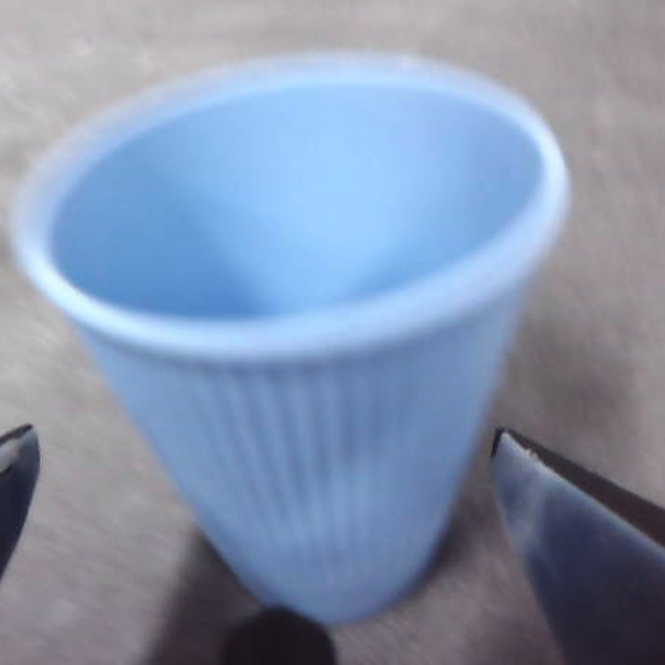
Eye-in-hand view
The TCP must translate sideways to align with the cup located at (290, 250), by 0.5 cm right.
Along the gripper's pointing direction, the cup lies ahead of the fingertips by 3.2 cm.
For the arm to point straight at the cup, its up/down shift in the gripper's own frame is 3.2 cm up.
